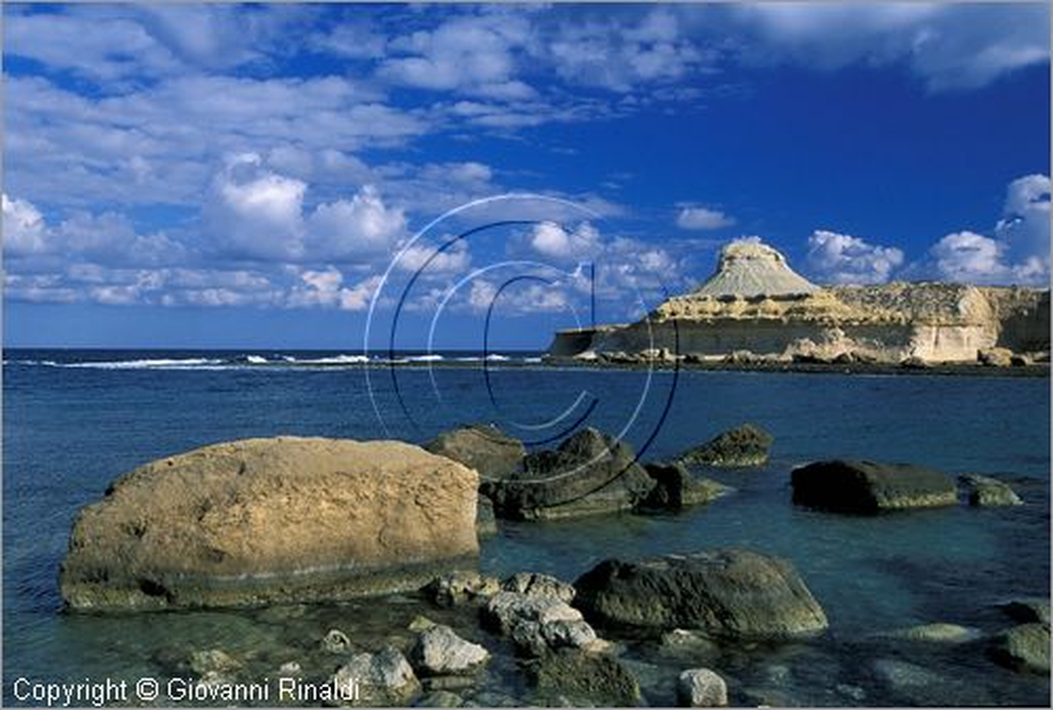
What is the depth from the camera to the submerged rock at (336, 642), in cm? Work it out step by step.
Edges: (320, 644), (352, 644)
True span parallel to the image plane: about 36.8 cm
Span in the image = 352 - 320 = 32 px
Focal length: about 900 px
Depth = focal length * true span / span in the image = 900 * 36.8 / 32 = 1035.0 cm
